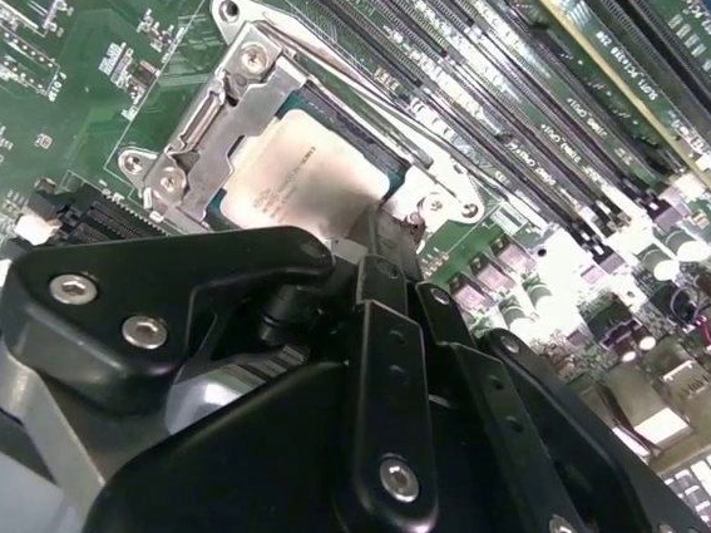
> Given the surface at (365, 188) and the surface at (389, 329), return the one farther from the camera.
the surface at (365, 188)
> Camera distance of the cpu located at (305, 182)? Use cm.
15.4 cm
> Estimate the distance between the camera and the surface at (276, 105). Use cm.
14.1 cm
